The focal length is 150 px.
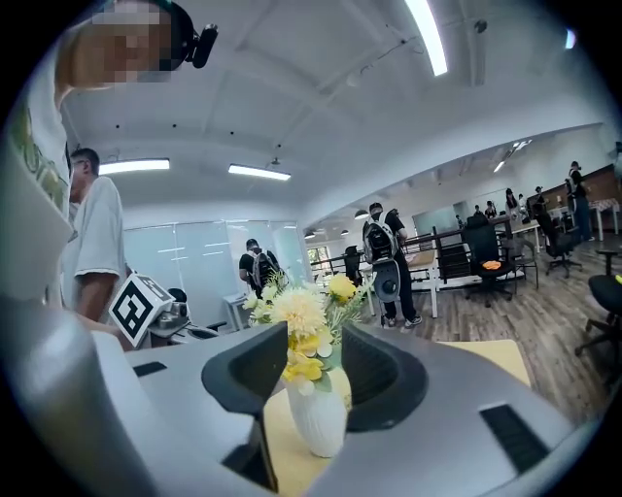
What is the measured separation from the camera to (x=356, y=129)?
3006 millimetres

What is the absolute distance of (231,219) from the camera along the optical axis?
333.3cm

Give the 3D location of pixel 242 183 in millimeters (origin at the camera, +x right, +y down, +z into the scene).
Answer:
(-1966, -1858, 3627)

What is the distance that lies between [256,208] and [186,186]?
1.86 metres

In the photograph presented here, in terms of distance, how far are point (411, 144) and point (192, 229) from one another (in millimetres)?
4985

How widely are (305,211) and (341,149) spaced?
7.004ft

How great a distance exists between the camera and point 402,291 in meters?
1.63

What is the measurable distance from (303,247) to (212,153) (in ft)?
11.51

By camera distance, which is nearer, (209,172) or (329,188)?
(209,172)

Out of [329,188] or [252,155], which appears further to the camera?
[329,188]

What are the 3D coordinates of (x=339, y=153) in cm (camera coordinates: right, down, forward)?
(68.4, -259.7, 347.9)

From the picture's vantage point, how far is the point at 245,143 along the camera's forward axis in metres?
2.61

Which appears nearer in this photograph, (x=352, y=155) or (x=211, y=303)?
(x=211, y=303)

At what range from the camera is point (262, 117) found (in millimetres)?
2200

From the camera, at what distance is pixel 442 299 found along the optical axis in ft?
6.21

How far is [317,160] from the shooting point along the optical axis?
12.626 feet

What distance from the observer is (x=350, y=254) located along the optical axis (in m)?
3.06

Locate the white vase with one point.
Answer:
(316, 422)
